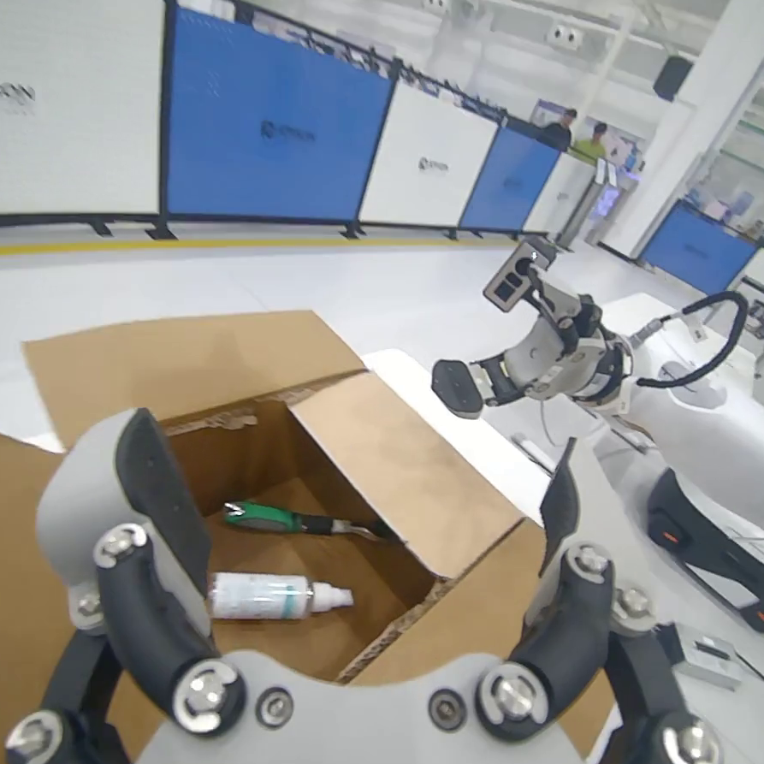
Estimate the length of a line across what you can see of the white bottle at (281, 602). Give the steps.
Real size: about 3.8 cm
Edge pixels: (281, 576), (281, 618)
Size in the image = 618 - 576 = 42 px
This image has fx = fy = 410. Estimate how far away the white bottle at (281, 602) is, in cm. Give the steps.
Distance from the camera = focal length * real size / size in the image = 410 * 3.8 / 42 = 37.1 cm
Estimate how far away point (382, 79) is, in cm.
242.1
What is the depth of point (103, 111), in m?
1.738
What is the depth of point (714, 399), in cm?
35.3
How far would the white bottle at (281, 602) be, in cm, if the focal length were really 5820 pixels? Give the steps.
Distance from the camera = focal length * real size / size in the image = 5820 * 3.8 / 42 = 526.6 cm
